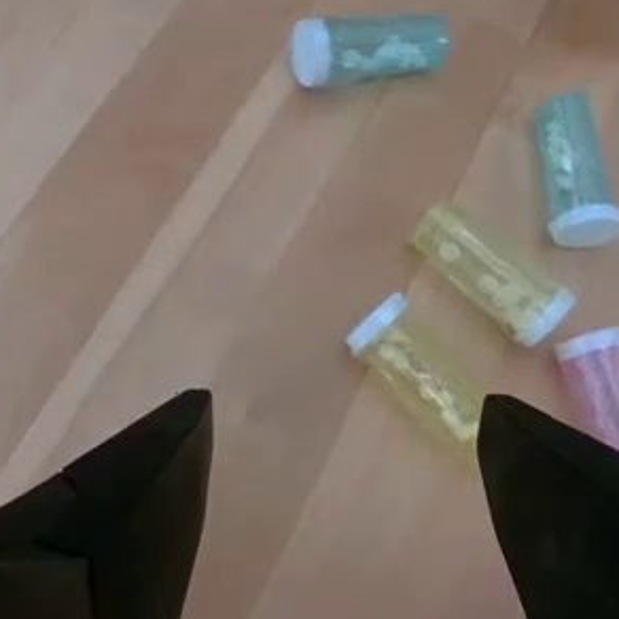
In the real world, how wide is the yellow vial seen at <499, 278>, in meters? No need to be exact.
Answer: Somewhere near 0.02 m.
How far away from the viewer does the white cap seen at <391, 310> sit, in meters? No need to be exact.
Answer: I'd say 0.24 m.
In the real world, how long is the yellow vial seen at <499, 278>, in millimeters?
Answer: It comes to about 61 mm.
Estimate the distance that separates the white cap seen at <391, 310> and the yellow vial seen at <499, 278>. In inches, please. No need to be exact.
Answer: approx 2 in
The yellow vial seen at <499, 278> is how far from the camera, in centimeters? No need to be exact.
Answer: 25 cm, roughly.
